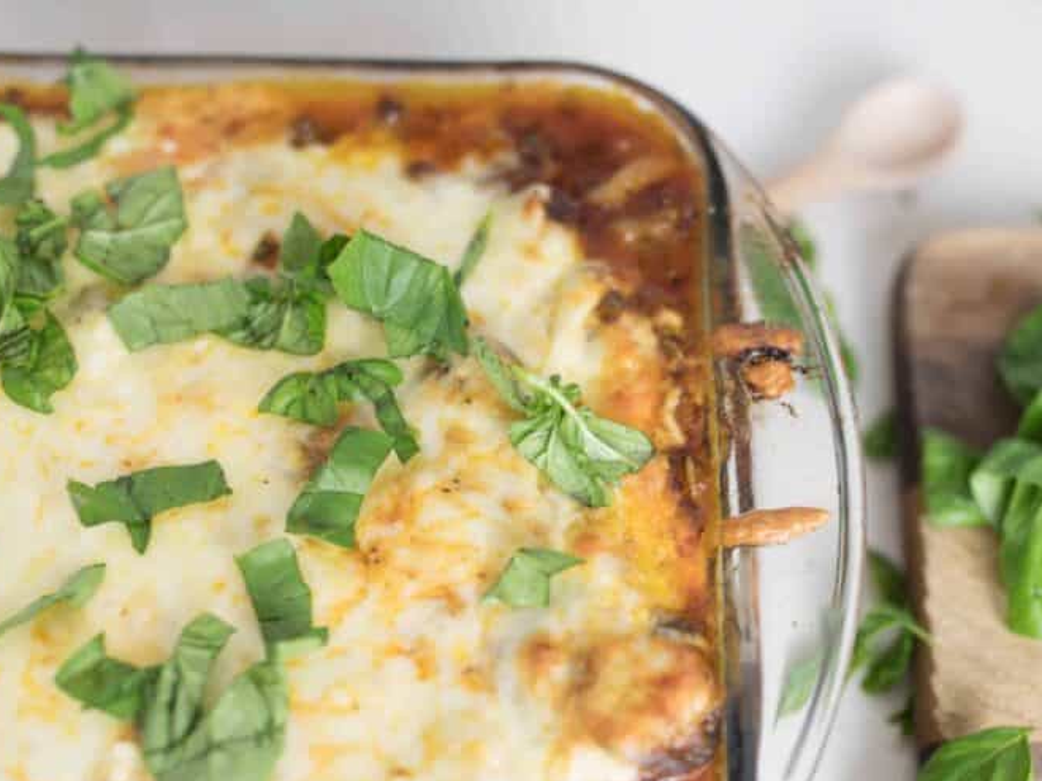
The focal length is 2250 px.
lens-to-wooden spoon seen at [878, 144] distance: 67.4 centimeters.
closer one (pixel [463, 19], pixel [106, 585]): Pixel [106, 585].
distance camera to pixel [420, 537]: 51.4 centimeters.
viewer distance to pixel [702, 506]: 53.4 centimeters.
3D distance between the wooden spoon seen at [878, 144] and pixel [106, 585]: 28.2 centimeters.
